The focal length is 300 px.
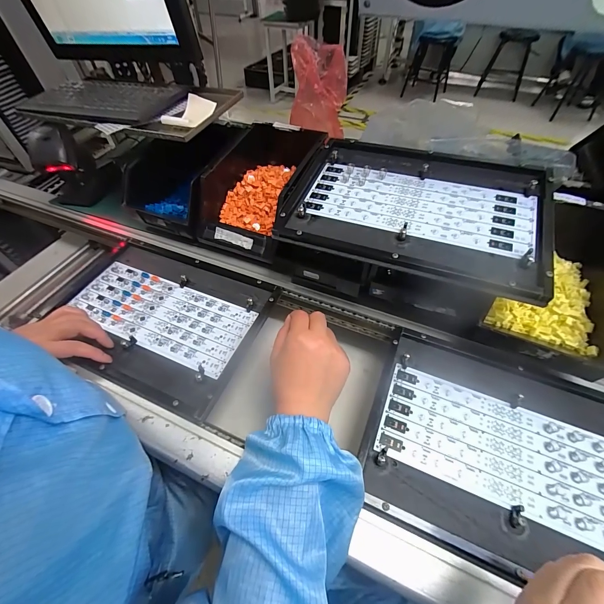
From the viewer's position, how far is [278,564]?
23.9 cm

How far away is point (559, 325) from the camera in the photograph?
0.392 meters

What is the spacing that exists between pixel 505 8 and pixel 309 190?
0.924 ft

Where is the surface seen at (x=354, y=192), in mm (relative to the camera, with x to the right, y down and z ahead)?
(78, -162, 439)

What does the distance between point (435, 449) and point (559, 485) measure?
0.127 m

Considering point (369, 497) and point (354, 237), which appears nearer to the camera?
point (369, 497)

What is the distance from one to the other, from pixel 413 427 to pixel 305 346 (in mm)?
172

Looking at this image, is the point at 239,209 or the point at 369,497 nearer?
the point at 369,497

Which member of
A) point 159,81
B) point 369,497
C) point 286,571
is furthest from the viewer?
point 159,81

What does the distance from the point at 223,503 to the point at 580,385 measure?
0.447m

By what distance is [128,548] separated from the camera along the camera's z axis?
0.238 metres

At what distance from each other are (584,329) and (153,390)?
568 mm

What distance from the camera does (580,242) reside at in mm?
454

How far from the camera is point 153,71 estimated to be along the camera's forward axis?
578 millimetres

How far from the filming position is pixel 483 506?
313mm

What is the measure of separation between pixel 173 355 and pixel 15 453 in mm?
224

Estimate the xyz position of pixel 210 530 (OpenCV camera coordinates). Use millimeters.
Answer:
(-143, 358, 469)

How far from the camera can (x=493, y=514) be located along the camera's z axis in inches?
12.13

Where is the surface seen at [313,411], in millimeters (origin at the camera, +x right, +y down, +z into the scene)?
(12, 115, 313)

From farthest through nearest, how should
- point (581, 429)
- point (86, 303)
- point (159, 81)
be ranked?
1. point (159, 81)
2. point (86, 303)
3. point (581, 429)

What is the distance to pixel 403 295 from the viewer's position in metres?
0.422

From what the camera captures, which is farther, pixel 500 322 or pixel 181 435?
pixel 500 322

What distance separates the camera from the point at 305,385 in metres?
0.318
